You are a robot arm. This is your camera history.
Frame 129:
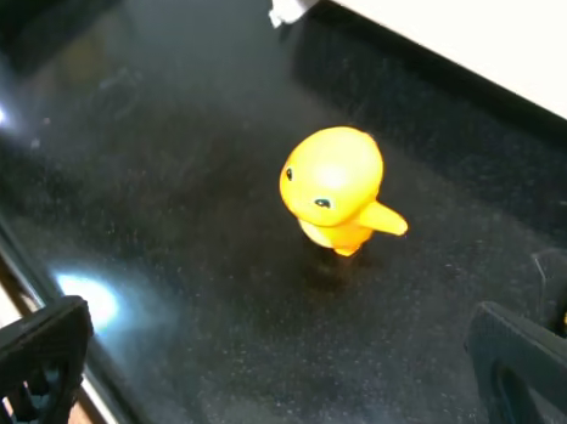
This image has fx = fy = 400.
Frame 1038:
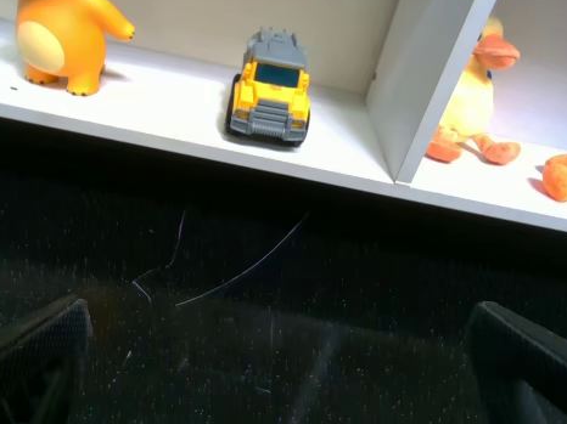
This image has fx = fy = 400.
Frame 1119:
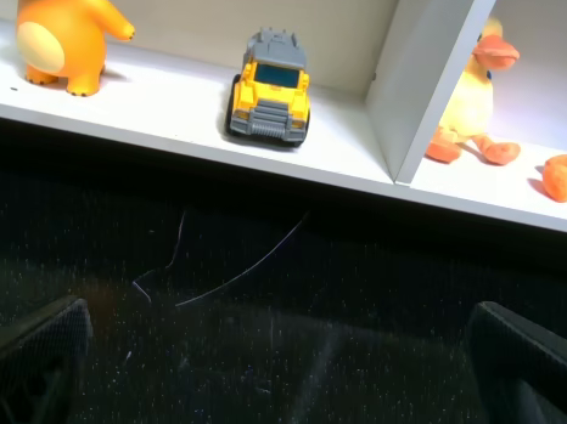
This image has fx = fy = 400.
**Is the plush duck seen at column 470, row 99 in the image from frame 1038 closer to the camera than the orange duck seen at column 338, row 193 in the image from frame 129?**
No

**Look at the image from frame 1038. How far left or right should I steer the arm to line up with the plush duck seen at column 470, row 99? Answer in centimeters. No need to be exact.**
17 centimeters right

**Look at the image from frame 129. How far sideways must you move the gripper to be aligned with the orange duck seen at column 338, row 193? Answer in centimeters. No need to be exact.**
4 centimeters right

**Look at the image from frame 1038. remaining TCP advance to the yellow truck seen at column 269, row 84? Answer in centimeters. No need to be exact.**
~23 centimeters

